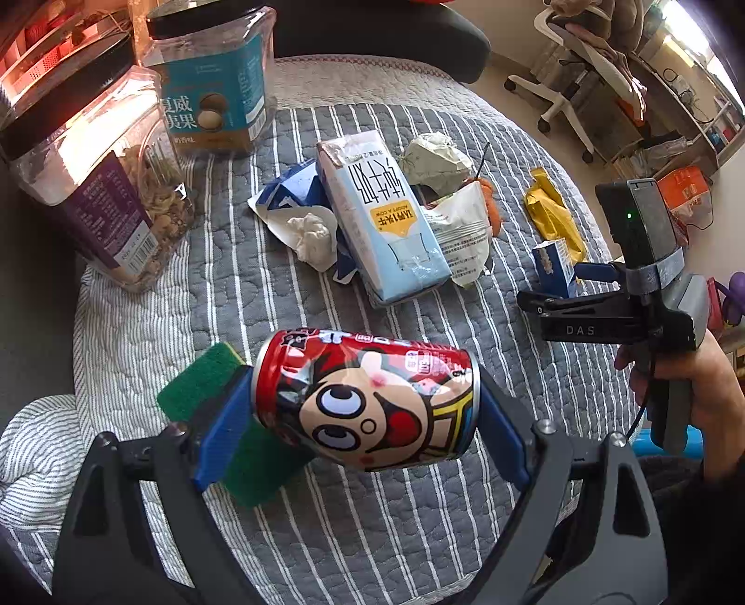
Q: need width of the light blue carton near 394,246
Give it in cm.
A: I'd put it at 5.1cm.
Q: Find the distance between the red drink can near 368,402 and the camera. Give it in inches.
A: 3.5in.
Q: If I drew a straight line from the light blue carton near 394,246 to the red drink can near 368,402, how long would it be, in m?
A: Roughly 0.100m in a straight line.
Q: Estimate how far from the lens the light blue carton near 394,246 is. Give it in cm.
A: Its depth is about 16.5cm.
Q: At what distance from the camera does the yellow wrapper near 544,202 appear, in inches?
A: Approximately 10.8in.
